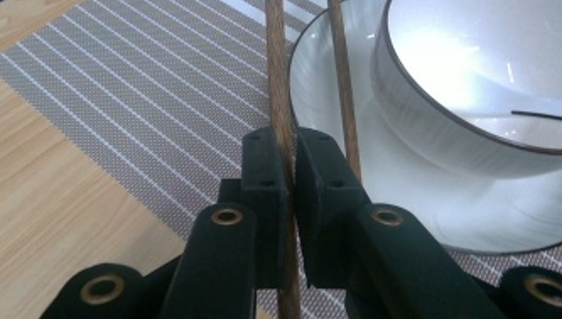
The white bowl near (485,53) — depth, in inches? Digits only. 8.1
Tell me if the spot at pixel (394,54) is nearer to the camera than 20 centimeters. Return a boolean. true
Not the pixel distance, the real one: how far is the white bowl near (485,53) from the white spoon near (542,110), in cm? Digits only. 5.4
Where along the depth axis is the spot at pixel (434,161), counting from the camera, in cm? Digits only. 18.1
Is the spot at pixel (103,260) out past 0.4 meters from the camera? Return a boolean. false
